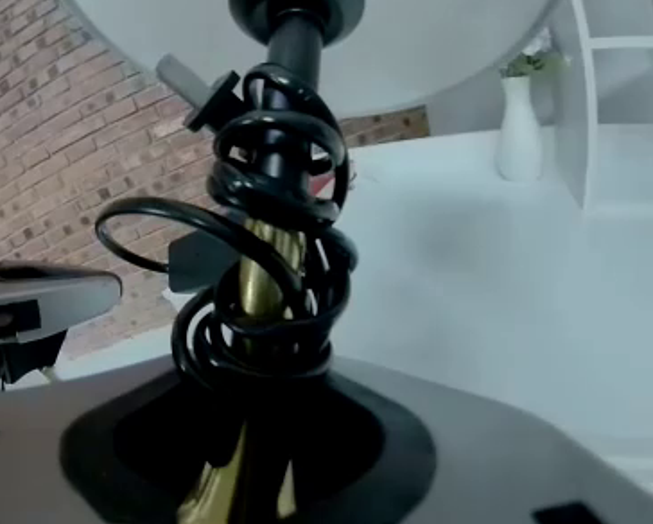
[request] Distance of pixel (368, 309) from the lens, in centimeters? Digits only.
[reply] 36.7
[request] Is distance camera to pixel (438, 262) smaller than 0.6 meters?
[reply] yes
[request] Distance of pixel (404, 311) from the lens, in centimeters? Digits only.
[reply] 35.1
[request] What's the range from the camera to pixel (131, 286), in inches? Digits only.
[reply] 35.3
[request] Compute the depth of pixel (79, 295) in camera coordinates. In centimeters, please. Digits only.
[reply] 12.8
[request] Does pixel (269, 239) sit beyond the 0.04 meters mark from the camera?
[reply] yes
